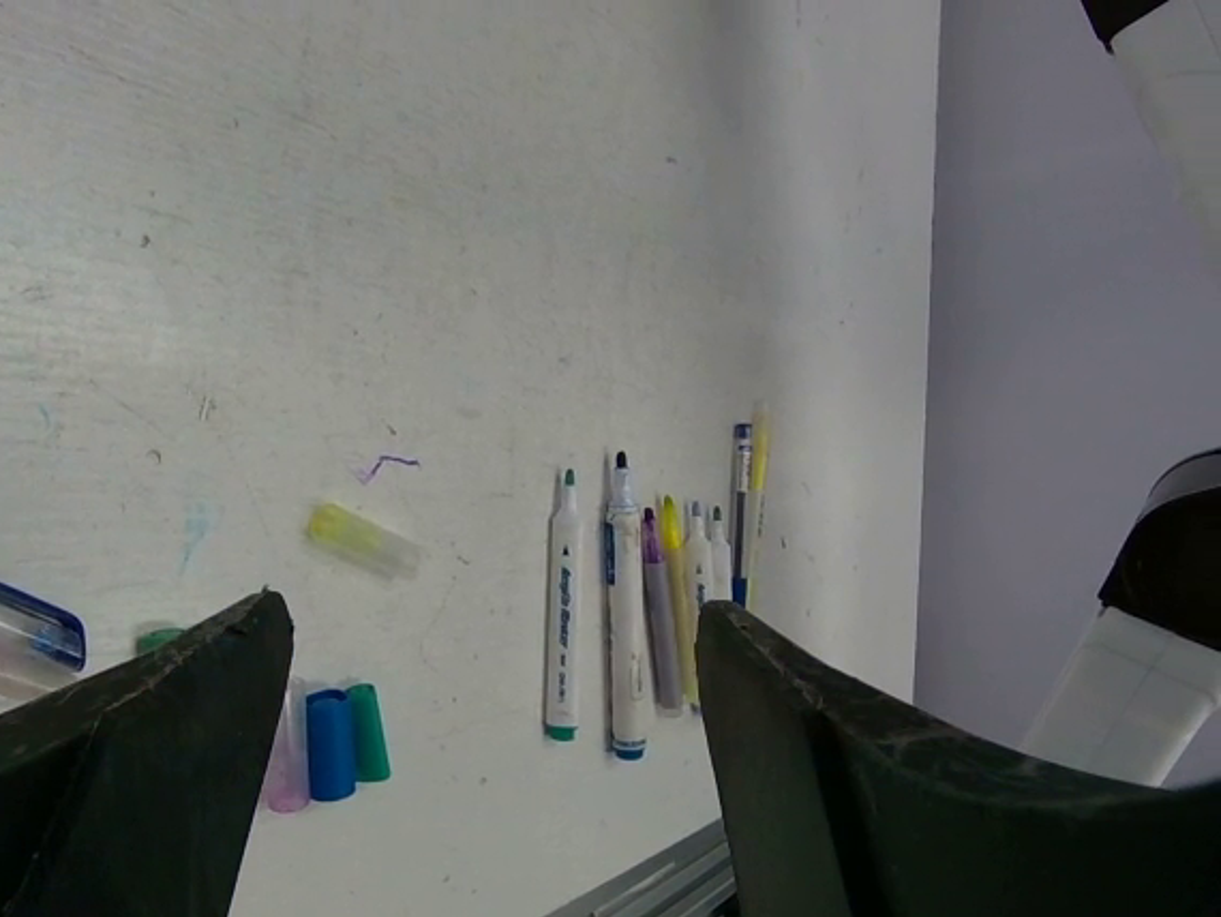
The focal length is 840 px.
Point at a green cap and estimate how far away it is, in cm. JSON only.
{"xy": [371, 748], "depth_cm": 27.0}
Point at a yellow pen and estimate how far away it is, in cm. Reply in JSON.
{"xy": [675, 551], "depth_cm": 40.4}
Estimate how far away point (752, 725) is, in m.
0.112
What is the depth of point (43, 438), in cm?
20.2
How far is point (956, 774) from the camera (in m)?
0.071
